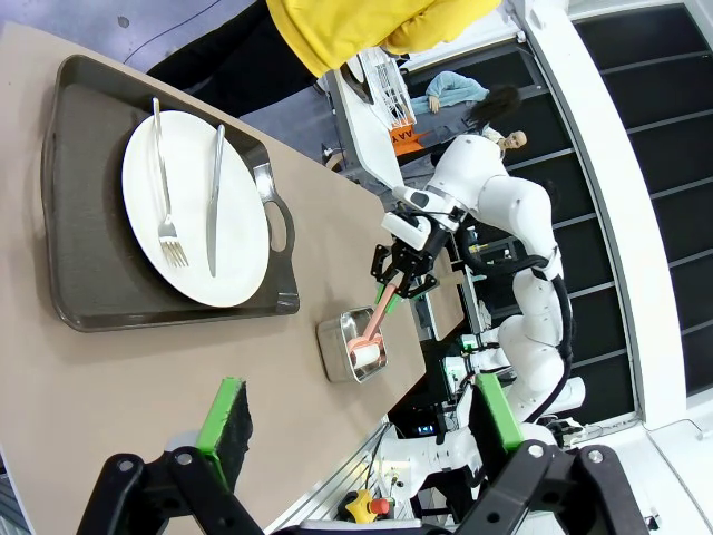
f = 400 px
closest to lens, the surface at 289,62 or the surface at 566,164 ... The surface at 289,62
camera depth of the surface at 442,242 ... 67.8 cm
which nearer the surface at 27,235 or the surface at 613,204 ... The surface at 27,235
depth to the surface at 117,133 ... 37.8 cm
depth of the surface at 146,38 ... 152.8 cm
